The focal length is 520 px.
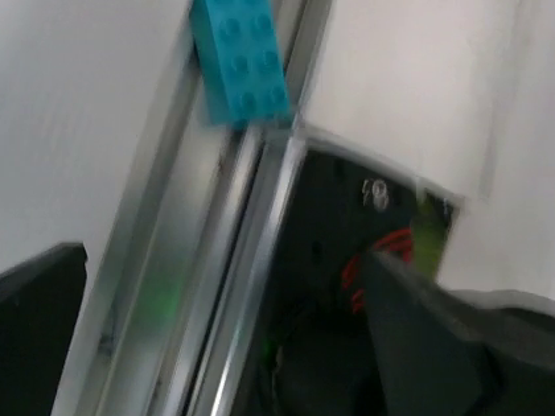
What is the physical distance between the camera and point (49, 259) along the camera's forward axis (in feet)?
0.413

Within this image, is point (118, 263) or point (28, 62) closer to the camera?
point (28, 62)

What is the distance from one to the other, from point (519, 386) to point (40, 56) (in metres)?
0.182

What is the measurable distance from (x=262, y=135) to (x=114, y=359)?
12.5 centimetres

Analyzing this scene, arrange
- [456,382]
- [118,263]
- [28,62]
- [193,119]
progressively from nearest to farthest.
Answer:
[456,382] → [28,62] → [118,263] → [193,119]

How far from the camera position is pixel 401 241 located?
273 mm

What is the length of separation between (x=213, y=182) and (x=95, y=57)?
79mm

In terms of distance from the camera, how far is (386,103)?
0.848ft

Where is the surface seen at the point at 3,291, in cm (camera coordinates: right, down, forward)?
(-5.6, 1.7, 10.1)

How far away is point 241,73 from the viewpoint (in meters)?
0.220

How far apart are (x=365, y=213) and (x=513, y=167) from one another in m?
0.129

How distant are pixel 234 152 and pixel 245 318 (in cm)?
7.9

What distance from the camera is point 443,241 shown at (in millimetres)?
308

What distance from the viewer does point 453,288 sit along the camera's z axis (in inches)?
12.29

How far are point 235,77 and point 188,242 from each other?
78 millimetres

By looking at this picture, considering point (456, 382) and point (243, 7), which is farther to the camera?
point (243, 7)

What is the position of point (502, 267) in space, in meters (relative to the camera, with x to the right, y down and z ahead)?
(0.141, 0.037, 0.335)

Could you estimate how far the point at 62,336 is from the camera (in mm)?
132

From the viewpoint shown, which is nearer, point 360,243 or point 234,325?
point 234,325

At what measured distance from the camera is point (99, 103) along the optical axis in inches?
7.70

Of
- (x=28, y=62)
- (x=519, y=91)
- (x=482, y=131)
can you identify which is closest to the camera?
(x=28, y=62)

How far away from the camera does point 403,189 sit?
10.73 inches

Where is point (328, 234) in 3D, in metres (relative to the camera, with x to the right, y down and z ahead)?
(0.024, 0.012, 0.247)
